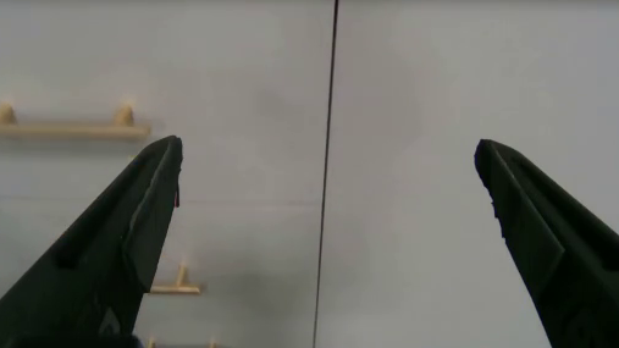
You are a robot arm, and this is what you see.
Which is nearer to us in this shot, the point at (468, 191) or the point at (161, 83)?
the point at (161, 83)
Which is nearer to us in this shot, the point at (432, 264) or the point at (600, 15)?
the point at (600, 15)
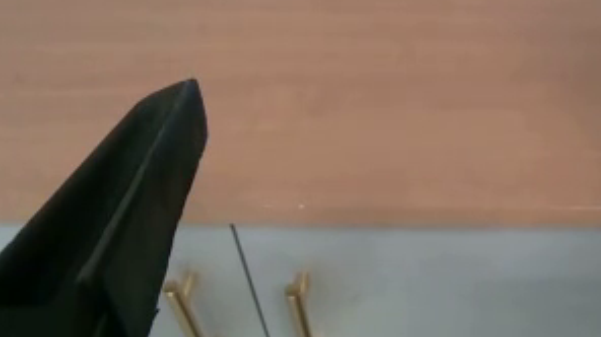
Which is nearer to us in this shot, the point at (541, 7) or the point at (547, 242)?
the point at (547, 242)
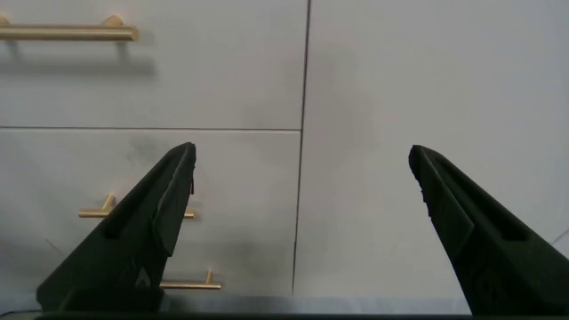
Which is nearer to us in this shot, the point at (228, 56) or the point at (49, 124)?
the point at (228, 56)
